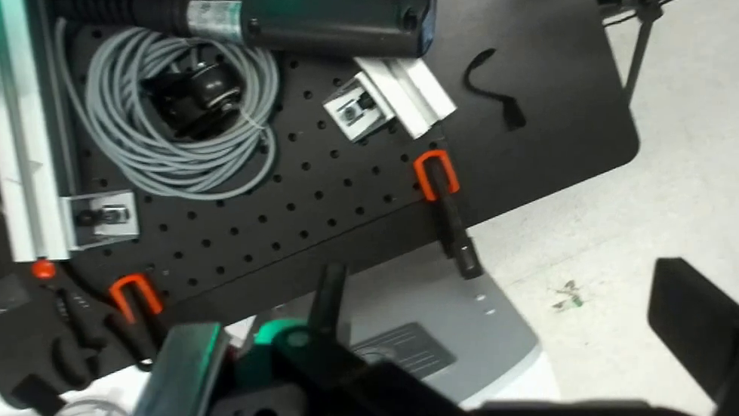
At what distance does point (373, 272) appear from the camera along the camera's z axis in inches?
24.03

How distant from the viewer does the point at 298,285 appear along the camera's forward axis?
1.578 feet

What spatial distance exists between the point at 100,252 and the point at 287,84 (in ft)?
0.674

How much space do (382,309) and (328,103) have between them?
0.188 m

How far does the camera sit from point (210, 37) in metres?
0.390

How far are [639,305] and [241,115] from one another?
1.120m

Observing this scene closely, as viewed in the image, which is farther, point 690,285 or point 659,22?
point 659,22

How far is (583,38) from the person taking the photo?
0.446 metres

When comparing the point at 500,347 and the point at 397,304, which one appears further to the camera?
the point at 397,304

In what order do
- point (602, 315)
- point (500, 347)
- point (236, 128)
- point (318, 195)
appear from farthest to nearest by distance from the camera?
point (602, 315), point (318, 195), point (236, 128), point (500, 347)

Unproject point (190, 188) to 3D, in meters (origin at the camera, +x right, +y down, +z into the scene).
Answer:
(-0.140, -0.015, 0.446)

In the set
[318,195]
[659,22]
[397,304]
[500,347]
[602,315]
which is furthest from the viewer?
[602,315]

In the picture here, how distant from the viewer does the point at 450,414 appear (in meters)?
0.084

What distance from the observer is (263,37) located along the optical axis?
37.5 centimetres

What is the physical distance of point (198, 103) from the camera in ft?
1.346

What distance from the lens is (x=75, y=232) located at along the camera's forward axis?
42.6cm

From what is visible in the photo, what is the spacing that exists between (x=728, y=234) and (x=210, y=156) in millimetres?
1209

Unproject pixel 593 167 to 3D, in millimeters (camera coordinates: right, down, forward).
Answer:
(192, -34, 465)

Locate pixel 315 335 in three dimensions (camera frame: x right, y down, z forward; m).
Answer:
(-0.011, 0.027, 0.116)

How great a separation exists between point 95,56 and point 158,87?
2.43 inches

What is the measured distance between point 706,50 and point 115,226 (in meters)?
1.179

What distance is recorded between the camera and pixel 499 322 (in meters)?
0.393

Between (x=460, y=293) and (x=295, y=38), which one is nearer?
(x=295, y=38)
